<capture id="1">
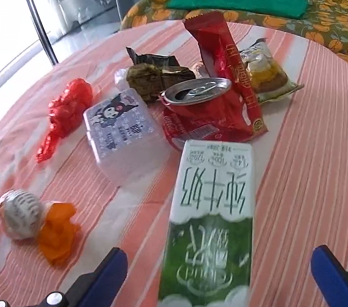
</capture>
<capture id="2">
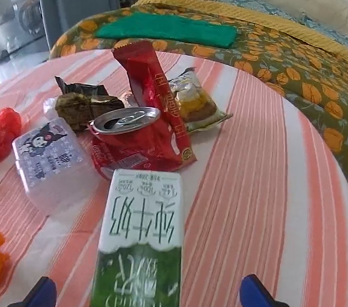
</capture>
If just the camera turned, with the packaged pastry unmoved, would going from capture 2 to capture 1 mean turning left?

yes

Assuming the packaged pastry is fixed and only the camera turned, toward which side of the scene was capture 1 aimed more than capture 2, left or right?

left

